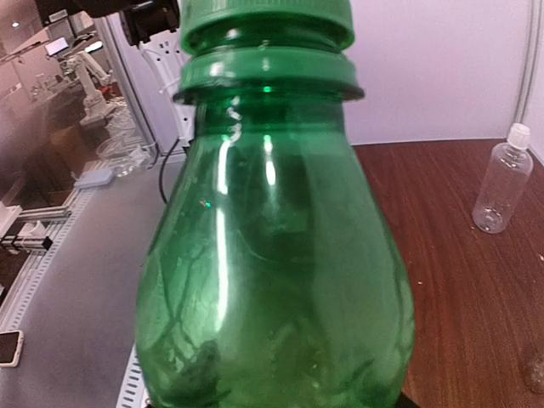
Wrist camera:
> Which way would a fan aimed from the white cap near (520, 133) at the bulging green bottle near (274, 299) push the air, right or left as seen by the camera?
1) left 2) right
1) left
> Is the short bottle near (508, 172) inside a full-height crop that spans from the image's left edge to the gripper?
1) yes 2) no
2) no
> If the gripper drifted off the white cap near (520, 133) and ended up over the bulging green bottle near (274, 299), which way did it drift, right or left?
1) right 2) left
2) left
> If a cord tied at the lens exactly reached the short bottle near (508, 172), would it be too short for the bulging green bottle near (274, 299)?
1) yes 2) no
2) no
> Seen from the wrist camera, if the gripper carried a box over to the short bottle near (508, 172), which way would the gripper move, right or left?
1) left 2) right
2) right
